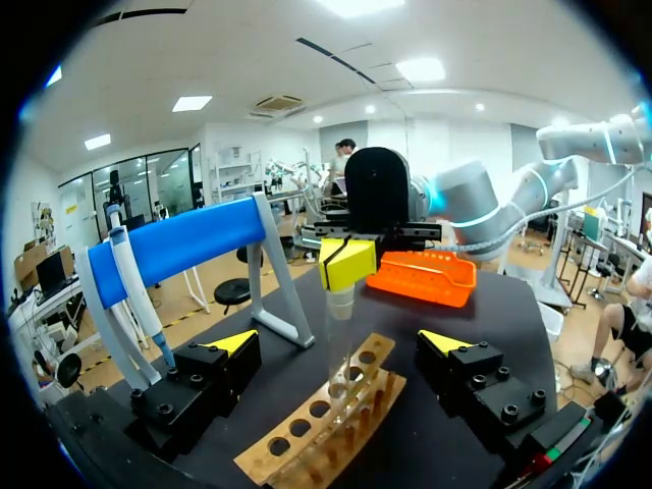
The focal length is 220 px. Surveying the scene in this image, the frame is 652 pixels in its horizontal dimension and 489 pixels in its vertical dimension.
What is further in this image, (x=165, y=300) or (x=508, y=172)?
(x=508, y=172)

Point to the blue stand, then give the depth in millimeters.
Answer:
[174,250], 208 millimeters

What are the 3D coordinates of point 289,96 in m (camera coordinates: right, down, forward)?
(-0.843, -2.887, 3.114)

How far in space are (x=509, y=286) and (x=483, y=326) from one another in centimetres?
24.6

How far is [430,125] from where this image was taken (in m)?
4.028

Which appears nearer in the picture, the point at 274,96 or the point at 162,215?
the point at 162,215

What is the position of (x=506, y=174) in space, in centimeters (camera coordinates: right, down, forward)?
(386.1, -180.2, 351.2)

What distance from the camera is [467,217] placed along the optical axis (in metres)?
0.269

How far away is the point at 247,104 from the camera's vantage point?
3.086 m

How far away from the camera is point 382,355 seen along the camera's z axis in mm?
244

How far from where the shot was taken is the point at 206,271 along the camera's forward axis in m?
2.519

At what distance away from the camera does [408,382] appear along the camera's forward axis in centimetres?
28.2

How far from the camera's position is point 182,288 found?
2.077 metres

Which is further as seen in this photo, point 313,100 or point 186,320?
point 313,100

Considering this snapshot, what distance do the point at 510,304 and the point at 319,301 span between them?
1.653 feet

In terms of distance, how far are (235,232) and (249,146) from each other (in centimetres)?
524.6

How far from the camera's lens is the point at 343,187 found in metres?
2.664

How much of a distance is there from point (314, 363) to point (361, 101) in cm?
444.5
